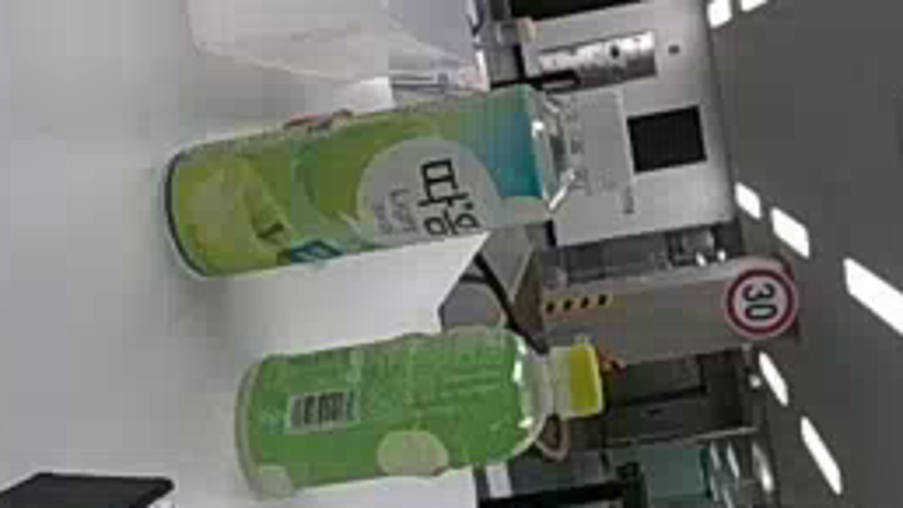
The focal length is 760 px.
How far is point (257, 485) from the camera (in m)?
0.361
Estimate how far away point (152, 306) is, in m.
0.332
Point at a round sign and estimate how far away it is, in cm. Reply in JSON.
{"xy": [757, 303], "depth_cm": 480.1}
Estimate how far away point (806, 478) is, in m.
9.073
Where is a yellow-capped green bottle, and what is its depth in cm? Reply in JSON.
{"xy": [390, 411], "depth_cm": 34.8}
